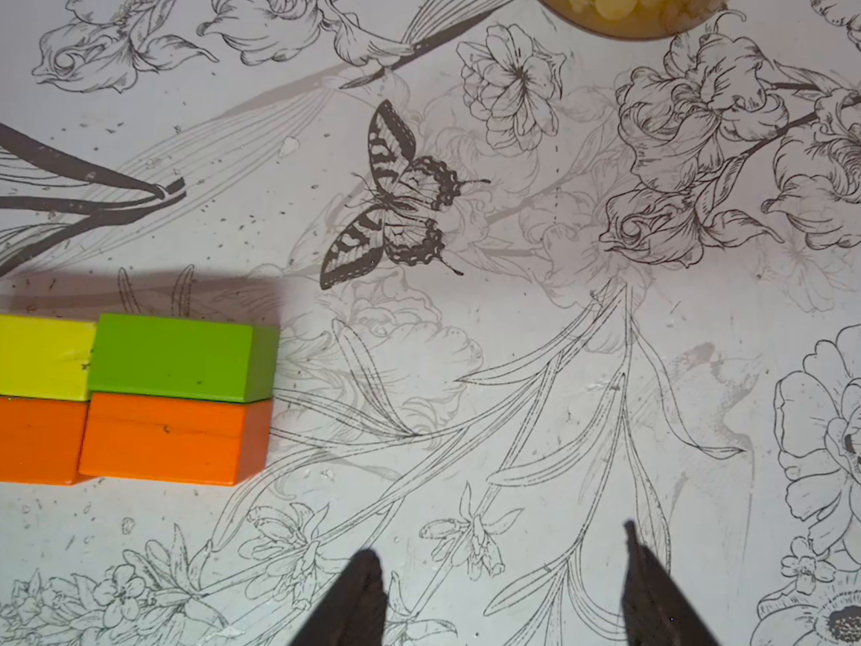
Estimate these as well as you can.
Which sideways direction is toward the orange brick at (174,439) for the gripper, left or right? Left
Are my jaws positioned on the left of the green brick at (154,355)? Write 1 for yes and 0 for no. 0
